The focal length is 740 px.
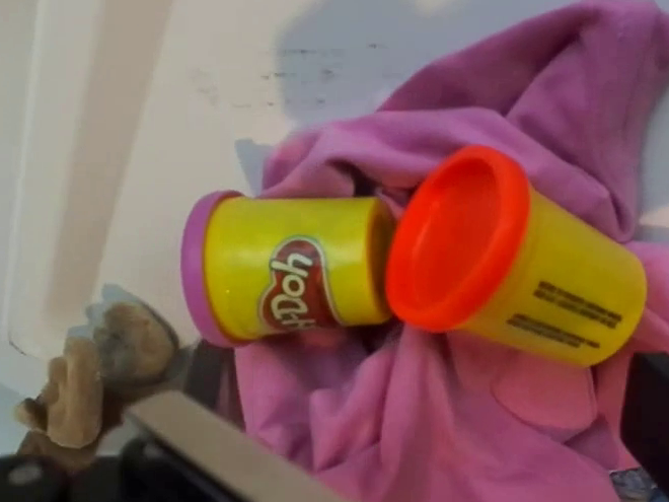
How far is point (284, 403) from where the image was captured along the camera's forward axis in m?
0.240

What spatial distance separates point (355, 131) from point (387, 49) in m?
0.026

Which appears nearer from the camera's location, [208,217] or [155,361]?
[208,217]

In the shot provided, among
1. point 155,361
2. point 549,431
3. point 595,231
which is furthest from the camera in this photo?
point 155,361

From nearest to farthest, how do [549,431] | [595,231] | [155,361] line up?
1. [595,231]
2. [549,431]
3. [155,361]

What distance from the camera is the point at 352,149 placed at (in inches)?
8.67

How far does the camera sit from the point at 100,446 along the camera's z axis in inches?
12.70

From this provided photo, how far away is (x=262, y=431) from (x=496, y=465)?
0.243ft

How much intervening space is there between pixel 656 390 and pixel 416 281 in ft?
0.215

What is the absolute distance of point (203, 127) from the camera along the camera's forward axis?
262 millimetres

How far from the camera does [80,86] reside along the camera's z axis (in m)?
0.258

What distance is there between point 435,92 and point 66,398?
7.91 inches

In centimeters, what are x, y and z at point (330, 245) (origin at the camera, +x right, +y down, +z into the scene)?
(-0.1, -0.1, 21.0)

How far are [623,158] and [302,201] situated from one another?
0.091m

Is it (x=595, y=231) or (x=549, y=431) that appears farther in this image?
(x=549, y=431)

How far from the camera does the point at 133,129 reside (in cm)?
27.2

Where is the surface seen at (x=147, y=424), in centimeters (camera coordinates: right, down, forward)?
(-2.9, 2.7, 11.2)

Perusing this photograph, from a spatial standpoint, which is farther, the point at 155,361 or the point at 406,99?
the point at 155,361

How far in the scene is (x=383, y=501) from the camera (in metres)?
0.210

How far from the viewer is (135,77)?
0.255 meters

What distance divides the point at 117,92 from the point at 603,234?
167mm

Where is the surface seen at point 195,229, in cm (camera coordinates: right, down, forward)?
(-4.2, -0.6, 22.0)

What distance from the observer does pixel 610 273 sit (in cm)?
19.5
